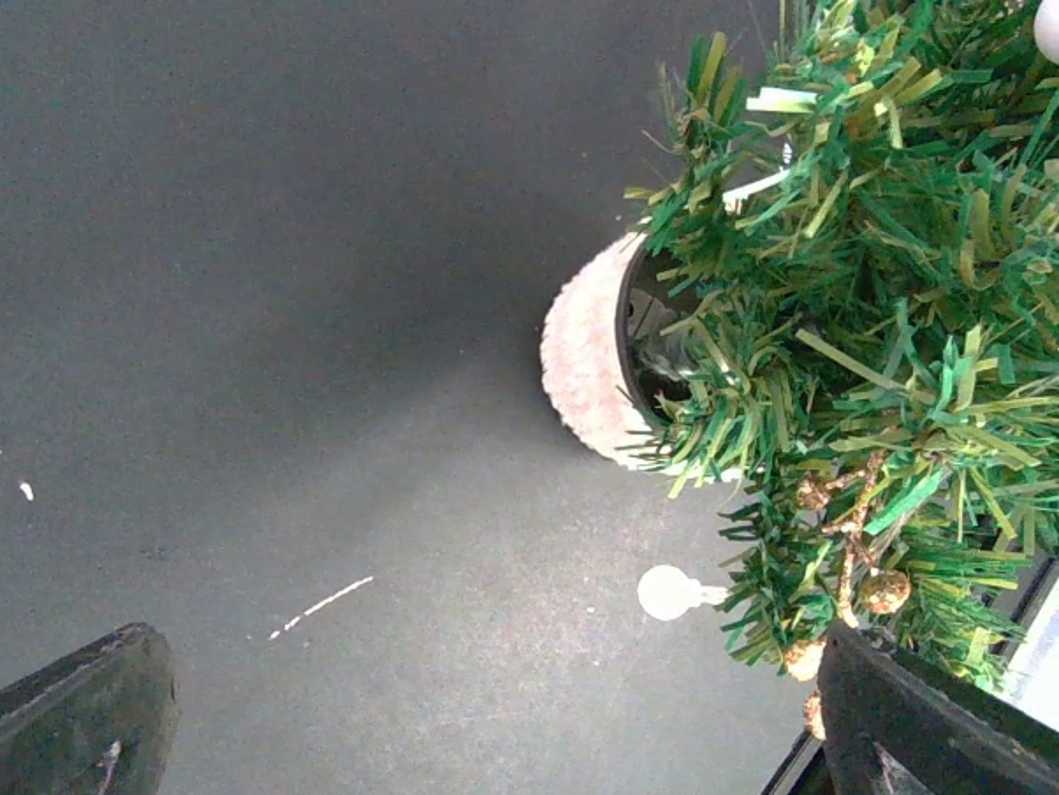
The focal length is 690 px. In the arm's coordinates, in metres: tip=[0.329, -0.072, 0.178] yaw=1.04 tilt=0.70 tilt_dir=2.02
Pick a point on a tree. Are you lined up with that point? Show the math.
Tree: at (868, 298)
Going straight down, the gripper lands at: (305, 569)
Offset right in the picture ~ 0.070 m
Offset up in the picture ~ 0.060 m
Picture right, in the arm's axes = (cos(yaw), sin(yaw)) = (cos(1.04), sin(1.04)) = (0.506, 0.862)
Picture up, in the arm's axes = (-sin(yaw), cos(yaw)) = (-0.862, 0.506)
Move = offset right * picture right + offset up * picture up = 0.070 * (0.506, 0.862) + 0.060 * (-0.862, 0.506) = (-0.016, 0.091) m
Goal = tip + move = (0.329, -0.072) + (-0.016, 0.091) = (0.313, 0.019) m
Distance to move = sqrt((-0.016)**2 + 0.091**2) = 0.092 m
Lined up (within 0.02 m)? 0.092 >= 0.02, so no
